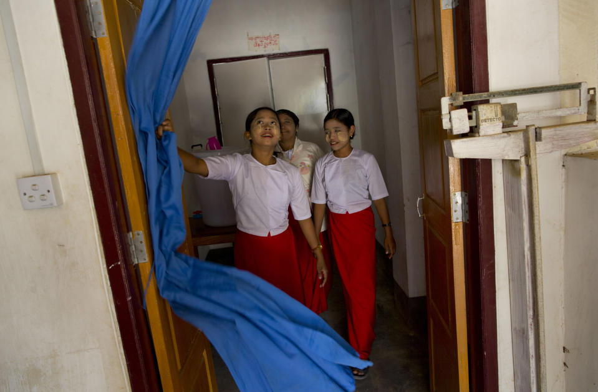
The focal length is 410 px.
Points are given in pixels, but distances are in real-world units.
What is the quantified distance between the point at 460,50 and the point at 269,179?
1.03 meters

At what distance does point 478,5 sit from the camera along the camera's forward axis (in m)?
1.26

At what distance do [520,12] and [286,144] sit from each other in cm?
182

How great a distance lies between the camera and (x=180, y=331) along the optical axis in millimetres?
1583

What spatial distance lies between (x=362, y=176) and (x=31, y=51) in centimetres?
168

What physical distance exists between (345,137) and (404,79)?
1.73 feet

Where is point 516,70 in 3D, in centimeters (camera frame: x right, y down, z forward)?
(70, -40, 132)

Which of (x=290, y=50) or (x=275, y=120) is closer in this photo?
(x=275, y=120)

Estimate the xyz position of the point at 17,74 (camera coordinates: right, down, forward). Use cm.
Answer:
(-80, -35, 117)

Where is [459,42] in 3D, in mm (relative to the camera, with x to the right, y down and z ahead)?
(531, -506, 1360)

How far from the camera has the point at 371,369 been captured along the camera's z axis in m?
2.39

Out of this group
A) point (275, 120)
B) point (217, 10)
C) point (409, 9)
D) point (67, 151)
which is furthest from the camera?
point (217, 10)

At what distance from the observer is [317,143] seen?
4.34 meters

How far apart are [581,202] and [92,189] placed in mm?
1542

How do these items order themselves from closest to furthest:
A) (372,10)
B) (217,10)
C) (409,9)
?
(409,9)
(372,10)
(217,10)

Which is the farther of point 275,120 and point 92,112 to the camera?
point 275,120

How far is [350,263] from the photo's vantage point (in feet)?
7.77

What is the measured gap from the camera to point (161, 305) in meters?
1.42

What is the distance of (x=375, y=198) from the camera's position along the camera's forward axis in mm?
2377

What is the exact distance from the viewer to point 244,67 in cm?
417

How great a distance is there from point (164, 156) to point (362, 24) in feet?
8.91

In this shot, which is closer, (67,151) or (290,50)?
(67,151)

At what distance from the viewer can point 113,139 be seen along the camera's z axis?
1.30 metres
